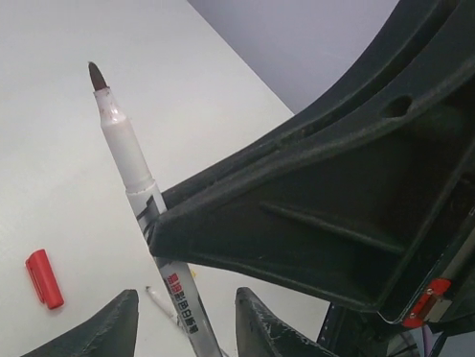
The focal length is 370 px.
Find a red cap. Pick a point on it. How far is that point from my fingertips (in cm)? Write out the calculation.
Where the fingertips would meet: pixel (186, 296), depth: about 14.8 cm
Red cap: pixel (39, 268), depth: about 25.3 cm
Ahead = object depth - fingertip depth = 25.3 - 14.8 = 10.5 cm
Right of the fingertips: about -10.6 cm
Down from the fingertips: about -0.1 cm
Straight-line distance = sqrt(ahead^2 + right^2 + down^2) = sqrt(10.5^2 + (-10.6)^2 + (-0.1)^2) = 14.9 cm
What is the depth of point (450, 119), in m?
0.103
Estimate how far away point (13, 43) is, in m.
0.346
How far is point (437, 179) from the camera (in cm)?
10.9
